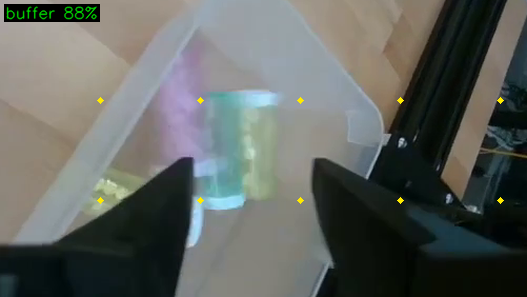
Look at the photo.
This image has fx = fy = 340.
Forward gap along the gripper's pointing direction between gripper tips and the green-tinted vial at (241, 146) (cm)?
9.4
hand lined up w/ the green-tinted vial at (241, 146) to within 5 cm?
Yes
